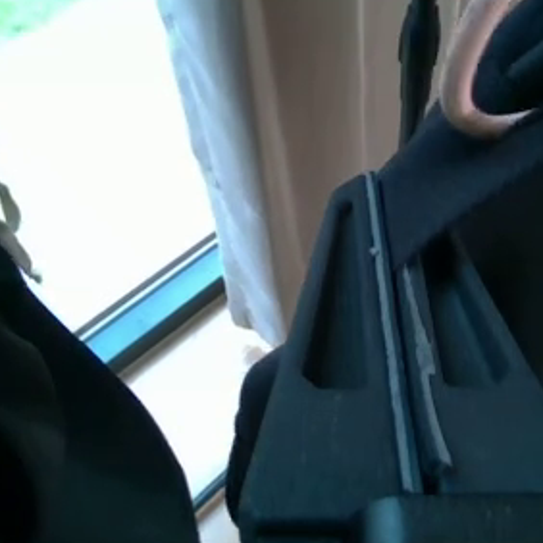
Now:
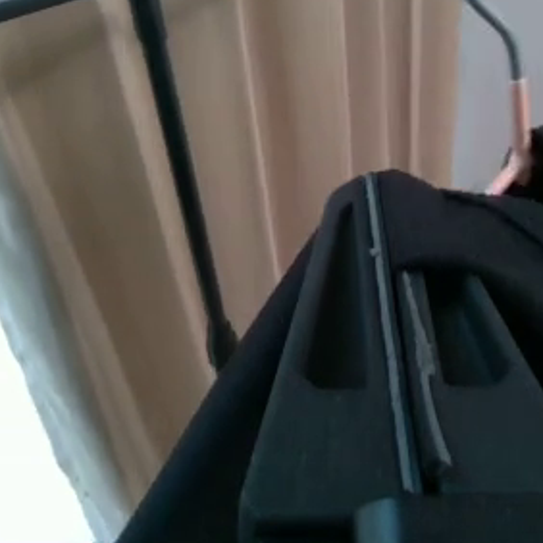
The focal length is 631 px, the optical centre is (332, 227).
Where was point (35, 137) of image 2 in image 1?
out of view
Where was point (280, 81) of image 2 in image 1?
out of view
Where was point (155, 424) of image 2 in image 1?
[301, 148]
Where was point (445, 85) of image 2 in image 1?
out of view
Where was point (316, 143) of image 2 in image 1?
out of view
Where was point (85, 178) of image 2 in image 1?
out of view
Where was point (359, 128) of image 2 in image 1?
out of view
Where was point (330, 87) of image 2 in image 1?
out of view
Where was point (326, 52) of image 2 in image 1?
out of view
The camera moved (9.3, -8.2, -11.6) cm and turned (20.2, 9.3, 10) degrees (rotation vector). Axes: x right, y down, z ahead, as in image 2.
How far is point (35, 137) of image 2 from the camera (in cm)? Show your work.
Match in image 1: out of view, so can't triangulate
Estimated depth ≈ 59.8 cm
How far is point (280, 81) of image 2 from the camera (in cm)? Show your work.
Match in image 1: out of view, so can't triangulate
Estimated depth ≈ 91.0 cm
